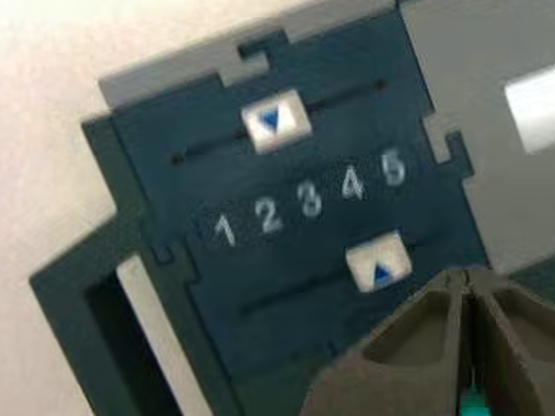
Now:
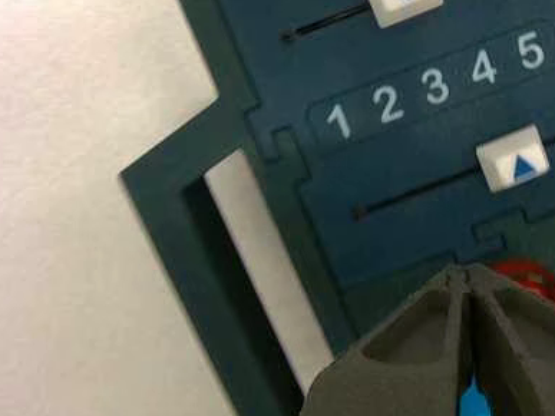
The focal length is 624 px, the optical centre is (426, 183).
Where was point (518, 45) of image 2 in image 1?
[382, 163]
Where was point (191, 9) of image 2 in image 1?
[93, 137]
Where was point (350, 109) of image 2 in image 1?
[234, 220]
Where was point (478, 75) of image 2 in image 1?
[347, 189]
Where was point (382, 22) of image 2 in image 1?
[258, 148]
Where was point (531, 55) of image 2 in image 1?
[394, 171]
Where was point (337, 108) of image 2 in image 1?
[223, 219]
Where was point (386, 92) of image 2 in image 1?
[266, 205]
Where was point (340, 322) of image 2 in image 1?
[230, 407]
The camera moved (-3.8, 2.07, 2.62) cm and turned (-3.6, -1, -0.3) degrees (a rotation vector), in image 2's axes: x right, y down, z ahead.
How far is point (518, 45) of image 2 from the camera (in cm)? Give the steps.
Match in image 1: (382, 163)
Lens distortion: small
With the camera's turn undone = (382, 163) rotated by (3.6, 1, 0.3) degrees = (393, 123)
Parallax in x = 393 − 518 = -125 px
Pixels from centre = 393 − 426 = -33 px
Depth = (focal length × move right − pixels from centre × move ahead) / parallax = (624 × (-3.8) − (-33) × 2.62) / (-125) = (-2371.2 − (-86.46)) / (-125) = -2284.74 / (-125) = 18.3 cm
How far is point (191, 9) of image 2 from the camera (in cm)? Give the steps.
Match in image 1: (93, 137)
Lens distortion: small
With the camera's turn undone = (93, 137) rotated by (3.6, 1, 0.3) degrees = (105, 96)
Parallax in y = 96 − 9 = 87 px
Pixels from centre = 96 − 183 = -87 px
Depth = (focal length × move down − pixels from centre × move ahead) / parallax = (624 × 2.07 − (-87) × 2.62) / 87 = (1291.68 − (-227.94)) / 87 = 1519.62 / 87 = 17.5 cm
